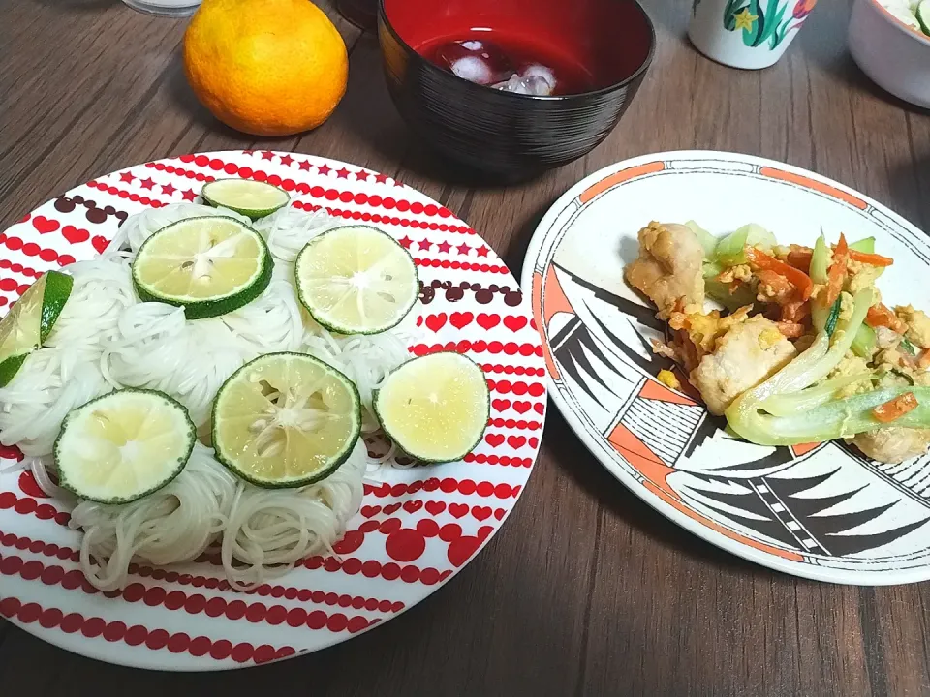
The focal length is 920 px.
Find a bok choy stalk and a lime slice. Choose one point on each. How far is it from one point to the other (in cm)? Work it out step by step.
Bok choy stalk: at (815, 405), depth ≈ 34.9 cm
Lime slice: at (285, 419), depth ≈ 29.5 cm
Gap across the image ≈ 19.0 cm
Depth gap = 34.9 - 29.5 = 5.4 cm
Total distance = sqrt(gap across the image^2 + depth gap^2) = sqrt(19.0^2 + 5.4^2) = 19.8 cm
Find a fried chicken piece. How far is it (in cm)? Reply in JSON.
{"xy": [741, 362], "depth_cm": 34.7}
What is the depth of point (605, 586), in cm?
31.4
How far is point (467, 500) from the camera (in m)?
0.29
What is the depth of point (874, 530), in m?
0.33
